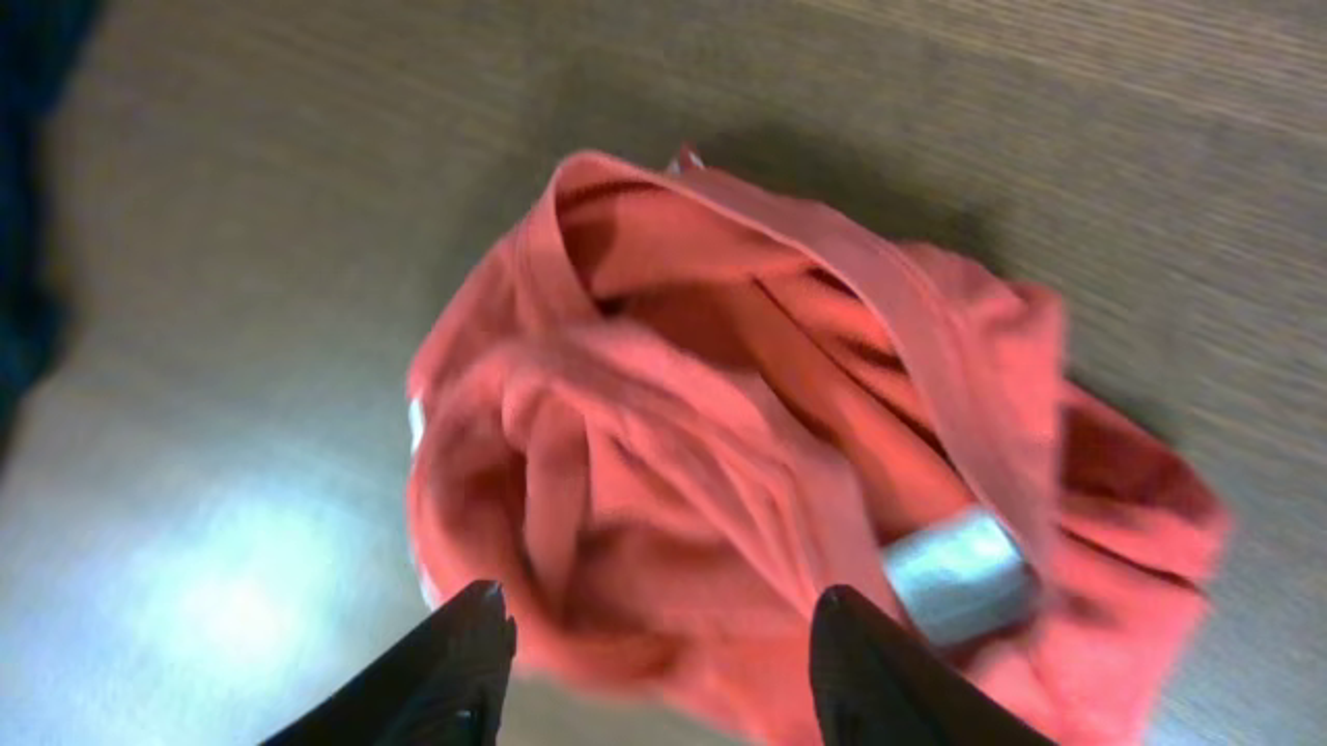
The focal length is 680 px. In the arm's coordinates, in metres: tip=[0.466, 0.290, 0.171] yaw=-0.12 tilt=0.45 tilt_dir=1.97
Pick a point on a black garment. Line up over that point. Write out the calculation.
Black garment: pixel (52, 42)
Spot straight below the gripper: (739, 483)
Gap right in the image: about -0.349 m
Gap up in the image: about 0.186 m
Image right, in the arm's axes = (cos(yaw), sin(yaw)) = (cos(-0.12), sin(-0.12)) = (0.993, -0.120)
Image up, in the arm's axes = (-sin(yaw), cos(yaw)) = (0.120, 0.993)
Move = gap right * image right + gap up * image up = -0.349 * (0.993, -0.120) + 0.186 * (0.120, 0.993) = (-0.324, 0.227) m
Target = tip + move = (0.466, 0.290) + (-0.324, 0.227) = (0.142, 0.517) m
Distance to move = sqrt((-0.324)^2 + 0.227^2) = 0.396 m
Lined up already (within 0.02 m)? 0.396 >= 0.02, so no
